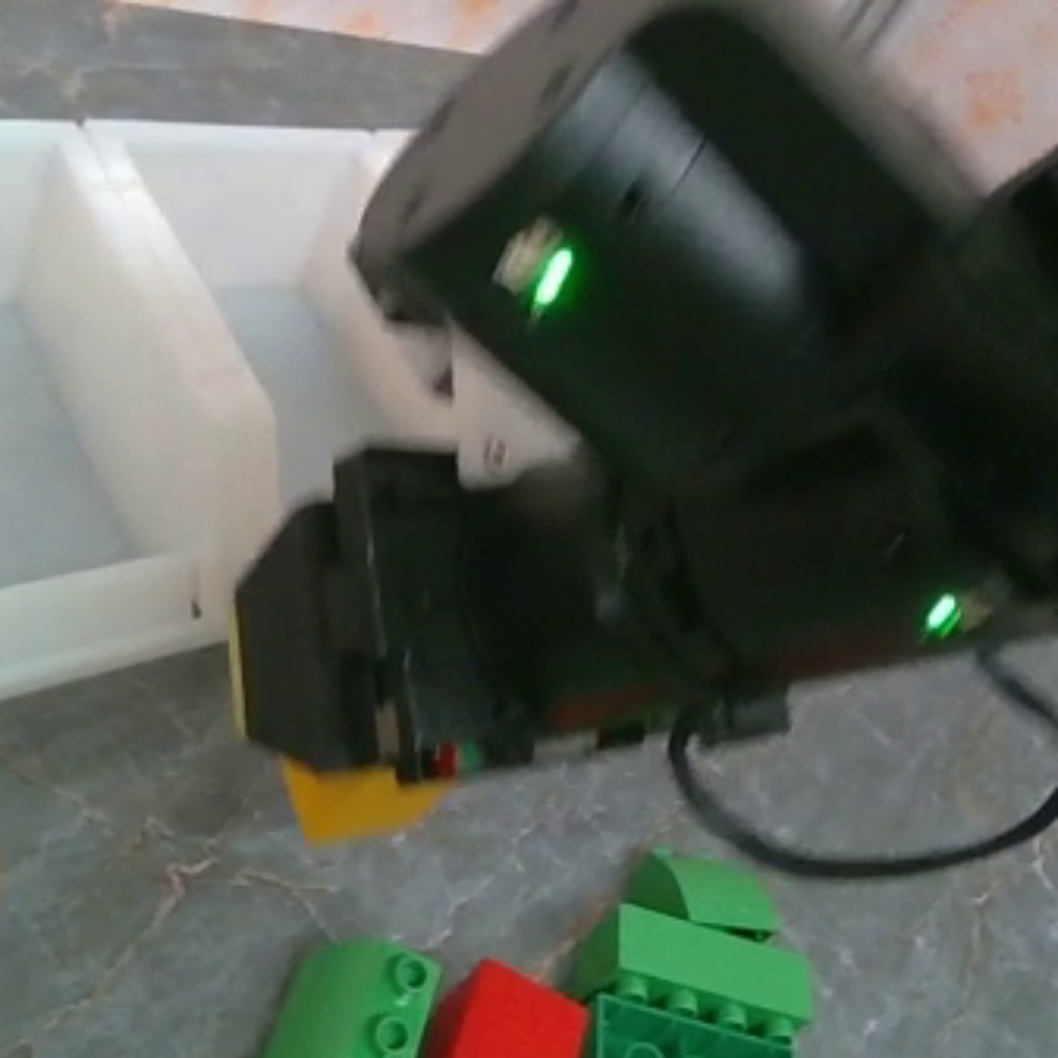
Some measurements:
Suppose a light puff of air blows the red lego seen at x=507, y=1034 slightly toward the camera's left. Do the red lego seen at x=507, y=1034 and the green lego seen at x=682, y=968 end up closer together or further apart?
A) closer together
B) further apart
B
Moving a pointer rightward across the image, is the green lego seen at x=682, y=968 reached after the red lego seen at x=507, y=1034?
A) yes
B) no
A
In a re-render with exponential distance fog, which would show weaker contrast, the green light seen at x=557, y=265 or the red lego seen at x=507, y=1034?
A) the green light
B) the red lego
B
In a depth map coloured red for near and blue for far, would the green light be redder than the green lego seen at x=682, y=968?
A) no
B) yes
B
